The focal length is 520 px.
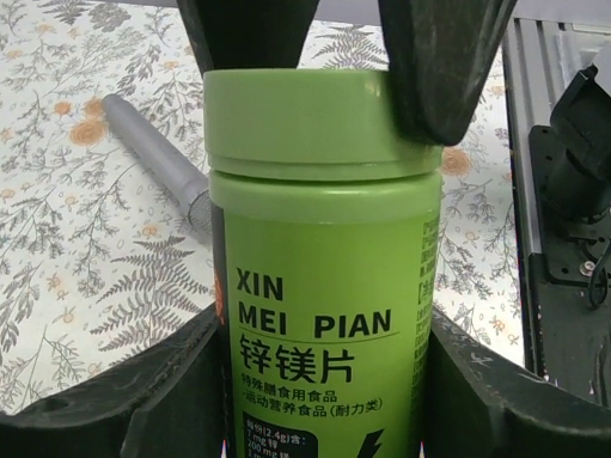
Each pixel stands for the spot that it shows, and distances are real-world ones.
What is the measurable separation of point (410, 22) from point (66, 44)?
71.8 cm

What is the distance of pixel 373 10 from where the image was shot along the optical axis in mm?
708

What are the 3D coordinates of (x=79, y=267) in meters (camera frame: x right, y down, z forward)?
(-0.212, 0.036, 0.491)

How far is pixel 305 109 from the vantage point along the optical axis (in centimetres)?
8.4

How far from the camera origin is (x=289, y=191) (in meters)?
0.088

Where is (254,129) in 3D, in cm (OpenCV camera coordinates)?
(-0.9, -1.7, 8.8)

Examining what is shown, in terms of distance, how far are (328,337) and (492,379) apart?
1.17 inches

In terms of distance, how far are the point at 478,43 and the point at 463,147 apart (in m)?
0.509

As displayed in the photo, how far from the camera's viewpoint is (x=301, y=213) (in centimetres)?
8.8

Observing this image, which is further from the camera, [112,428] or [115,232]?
[115,232]

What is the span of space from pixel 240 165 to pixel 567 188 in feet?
1.512

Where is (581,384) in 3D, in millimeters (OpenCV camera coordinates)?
(230, 129, 409)

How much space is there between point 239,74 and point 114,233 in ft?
1.510

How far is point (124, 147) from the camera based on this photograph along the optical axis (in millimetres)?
578

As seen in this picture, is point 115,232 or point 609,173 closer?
point 609,173

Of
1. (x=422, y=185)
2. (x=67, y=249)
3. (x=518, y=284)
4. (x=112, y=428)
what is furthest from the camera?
(x=67, y=249)

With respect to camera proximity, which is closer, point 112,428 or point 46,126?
point 112,428

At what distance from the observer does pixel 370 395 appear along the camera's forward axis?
10.0cm

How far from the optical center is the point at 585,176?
45.0cm

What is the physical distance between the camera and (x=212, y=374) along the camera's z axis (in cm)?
11.5

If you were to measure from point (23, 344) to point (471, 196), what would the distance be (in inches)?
17.44

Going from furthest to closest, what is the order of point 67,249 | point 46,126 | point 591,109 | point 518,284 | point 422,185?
point 46,126 > point 67,249 > point 518,284 > point 591,109 > point 422,185

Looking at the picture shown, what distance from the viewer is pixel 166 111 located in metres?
0.610
